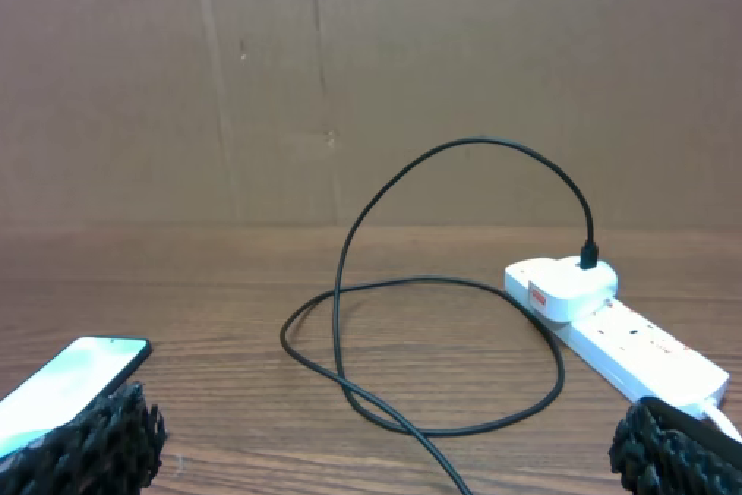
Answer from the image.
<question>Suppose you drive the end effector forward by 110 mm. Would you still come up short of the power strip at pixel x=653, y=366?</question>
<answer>yep</answer>
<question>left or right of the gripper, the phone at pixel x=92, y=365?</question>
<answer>left</answer>
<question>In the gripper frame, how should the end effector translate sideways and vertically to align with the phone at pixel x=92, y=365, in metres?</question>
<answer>left 0.255 m / down 0.180 m</answer>
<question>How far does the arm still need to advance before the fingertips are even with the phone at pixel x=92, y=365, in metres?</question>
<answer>0.239 m</answer>
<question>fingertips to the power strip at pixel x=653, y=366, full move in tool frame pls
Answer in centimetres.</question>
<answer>right 17.7 cm / down 14.4 cm / forward 19.6 cm</answer>
